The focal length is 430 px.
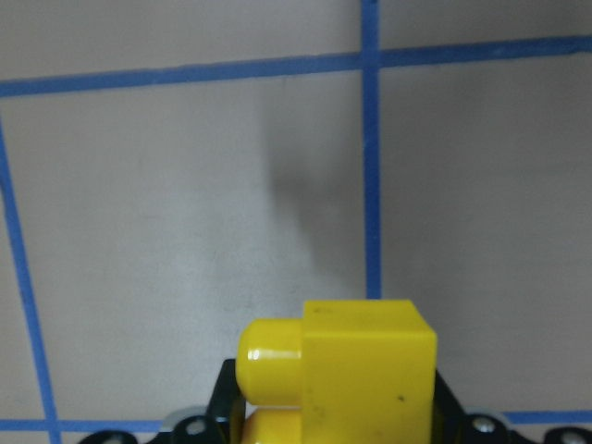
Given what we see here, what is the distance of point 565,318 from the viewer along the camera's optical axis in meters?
0.28

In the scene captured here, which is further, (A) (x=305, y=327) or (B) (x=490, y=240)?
(B) (x=490, y=240)

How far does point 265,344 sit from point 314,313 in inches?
0.72

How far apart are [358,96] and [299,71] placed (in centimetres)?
3.8

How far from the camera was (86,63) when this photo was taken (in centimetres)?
26.0

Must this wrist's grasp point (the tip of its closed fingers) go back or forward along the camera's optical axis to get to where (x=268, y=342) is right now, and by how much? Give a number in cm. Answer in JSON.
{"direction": "back", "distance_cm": 2.7}

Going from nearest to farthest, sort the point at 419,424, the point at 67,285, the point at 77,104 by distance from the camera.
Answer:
the point at 419,424, the point at 77,104, the point at 67,285

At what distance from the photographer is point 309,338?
0.407 feet

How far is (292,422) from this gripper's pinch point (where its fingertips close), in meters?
0.03

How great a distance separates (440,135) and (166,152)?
0.553 feet

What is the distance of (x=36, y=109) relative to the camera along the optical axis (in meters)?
0.27

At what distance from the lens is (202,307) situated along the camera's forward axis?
288mm

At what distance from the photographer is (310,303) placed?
5.69 inches

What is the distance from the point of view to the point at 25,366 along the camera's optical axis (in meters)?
0.30

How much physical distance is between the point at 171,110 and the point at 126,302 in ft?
0.43

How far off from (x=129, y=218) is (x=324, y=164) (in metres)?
0.13

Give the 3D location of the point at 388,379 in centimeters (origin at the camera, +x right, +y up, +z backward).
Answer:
(2.6, -4.5, -12.3)

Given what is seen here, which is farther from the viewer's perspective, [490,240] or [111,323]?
[111,323]

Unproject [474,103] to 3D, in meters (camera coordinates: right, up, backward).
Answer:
(0.103, 0.071, -0.252)

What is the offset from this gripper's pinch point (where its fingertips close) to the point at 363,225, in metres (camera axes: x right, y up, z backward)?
(0.028, 0.057, -0.110)

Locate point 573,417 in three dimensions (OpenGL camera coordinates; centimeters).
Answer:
(18.6, -13.2, -28.9)

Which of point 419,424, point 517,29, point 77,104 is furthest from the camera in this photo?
point 77,104

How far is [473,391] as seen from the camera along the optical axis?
29.0 cm

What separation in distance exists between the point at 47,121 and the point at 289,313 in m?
0.20

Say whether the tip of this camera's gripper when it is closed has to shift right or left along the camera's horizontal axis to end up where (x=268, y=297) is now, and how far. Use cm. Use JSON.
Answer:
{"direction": "left", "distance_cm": 3.2}

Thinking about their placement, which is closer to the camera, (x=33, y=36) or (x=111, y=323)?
(x=33, y=36)

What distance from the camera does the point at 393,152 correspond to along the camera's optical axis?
0.855ft
